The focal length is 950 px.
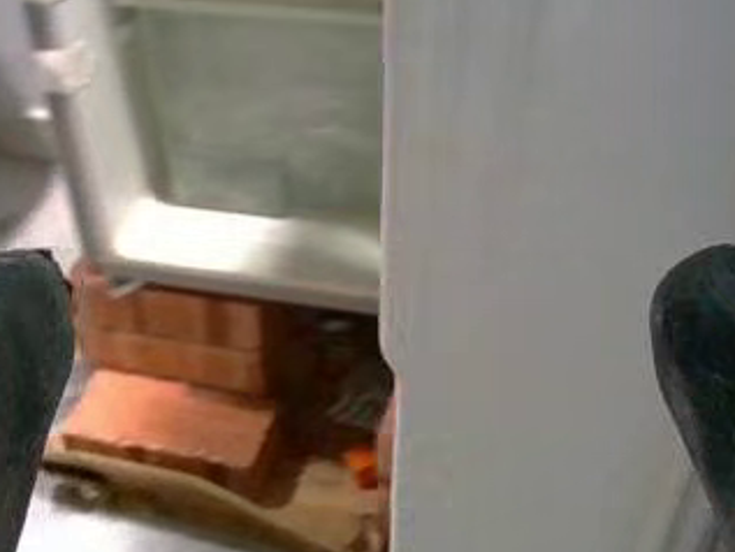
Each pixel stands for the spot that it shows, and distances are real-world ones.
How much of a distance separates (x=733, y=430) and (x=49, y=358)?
0.217 feet

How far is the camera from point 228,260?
886 millimetres

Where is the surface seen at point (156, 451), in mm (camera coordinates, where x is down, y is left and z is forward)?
(175, 212, 935)

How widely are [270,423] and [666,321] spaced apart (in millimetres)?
881

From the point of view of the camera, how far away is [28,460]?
8.9cm

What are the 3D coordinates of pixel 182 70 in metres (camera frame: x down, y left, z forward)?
(-0.187, 0.170, 0.845)

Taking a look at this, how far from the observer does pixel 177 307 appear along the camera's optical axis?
3.059 feet

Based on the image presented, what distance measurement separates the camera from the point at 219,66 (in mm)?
836

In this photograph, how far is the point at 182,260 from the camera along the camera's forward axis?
2.911ft

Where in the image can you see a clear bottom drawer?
(258,107)

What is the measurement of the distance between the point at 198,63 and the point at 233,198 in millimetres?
146

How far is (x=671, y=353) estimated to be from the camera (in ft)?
0.323

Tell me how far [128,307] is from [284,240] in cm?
18.2

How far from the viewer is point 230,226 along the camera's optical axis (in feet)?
3.007

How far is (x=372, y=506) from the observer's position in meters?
0.949
